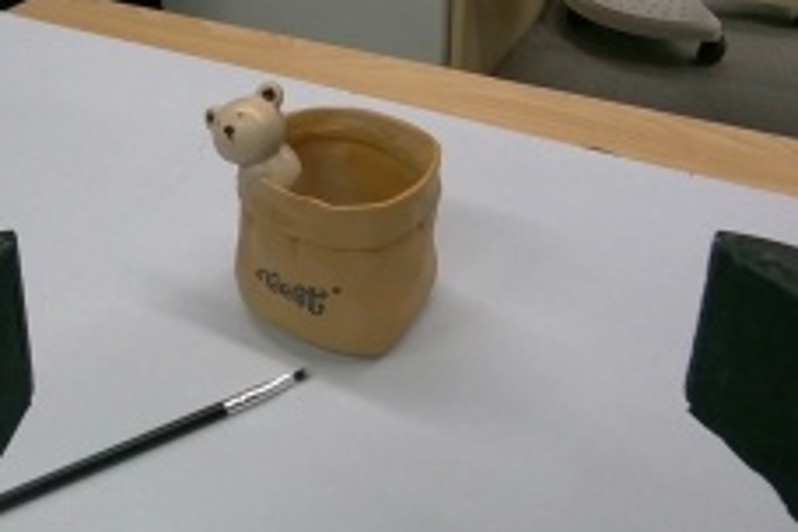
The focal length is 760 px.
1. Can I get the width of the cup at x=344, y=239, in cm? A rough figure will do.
7cm
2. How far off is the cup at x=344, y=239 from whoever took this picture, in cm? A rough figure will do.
27cm
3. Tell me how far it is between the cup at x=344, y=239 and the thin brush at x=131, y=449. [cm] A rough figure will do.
11cm
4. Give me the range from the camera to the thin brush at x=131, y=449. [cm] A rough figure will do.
28cm
